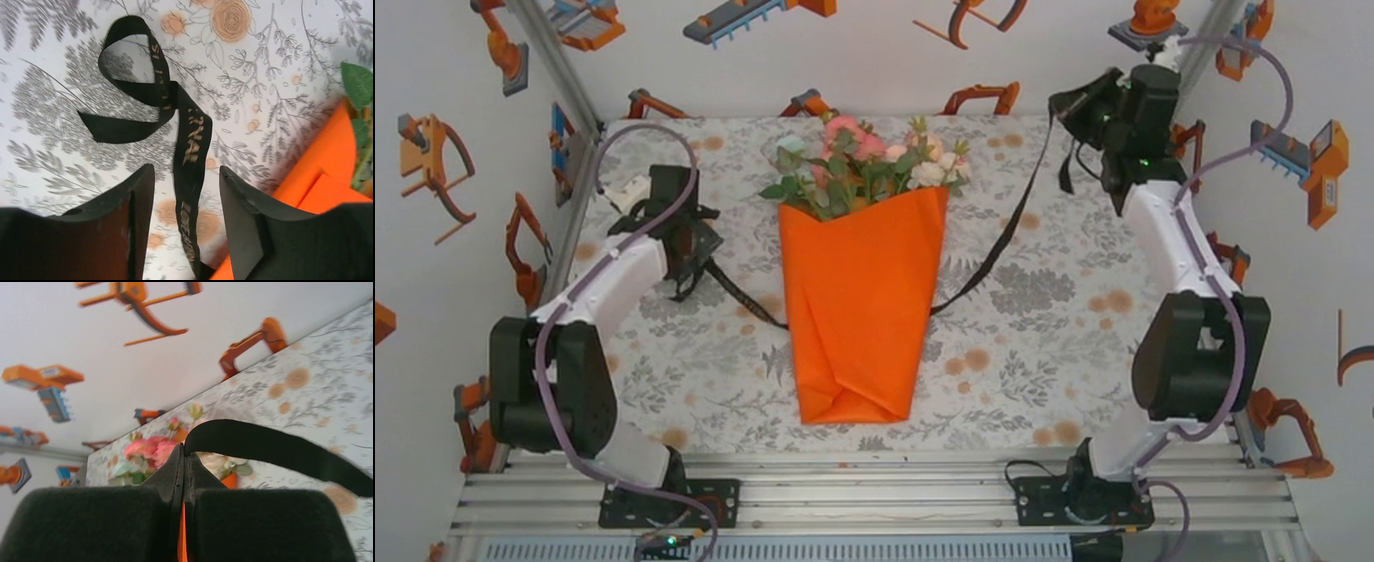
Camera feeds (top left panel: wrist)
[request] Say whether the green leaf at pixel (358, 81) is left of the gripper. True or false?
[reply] false
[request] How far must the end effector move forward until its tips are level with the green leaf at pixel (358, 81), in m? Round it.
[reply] 0.11 m
